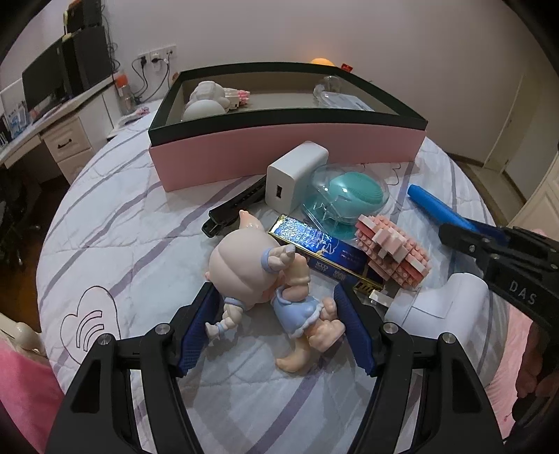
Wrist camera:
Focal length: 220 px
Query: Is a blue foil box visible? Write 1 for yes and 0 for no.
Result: 1
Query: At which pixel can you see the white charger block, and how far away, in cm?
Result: column 293, row 178, 13.2 cm
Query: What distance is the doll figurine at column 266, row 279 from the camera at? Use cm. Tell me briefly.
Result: Roughly 9.1 cm from the viewpoint.
